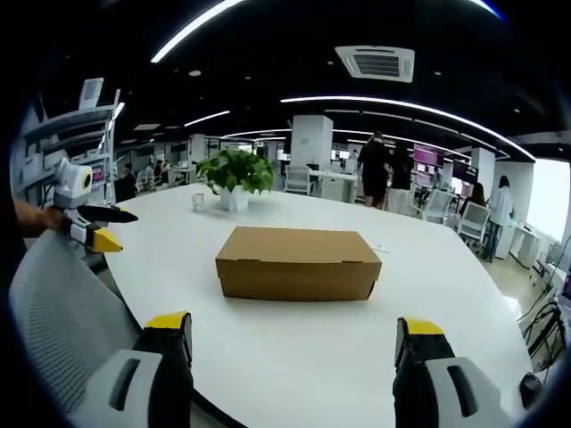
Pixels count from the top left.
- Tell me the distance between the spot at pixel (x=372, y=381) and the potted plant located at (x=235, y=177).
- 0.795 m
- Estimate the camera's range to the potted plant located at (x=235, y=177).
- 0.750 m
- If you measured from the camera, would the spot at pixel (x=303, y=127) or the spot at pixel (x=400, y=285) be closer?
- the spot at pixel (x=400, y=285)
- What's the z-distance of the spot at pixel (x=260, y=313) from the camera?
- 0.308 m
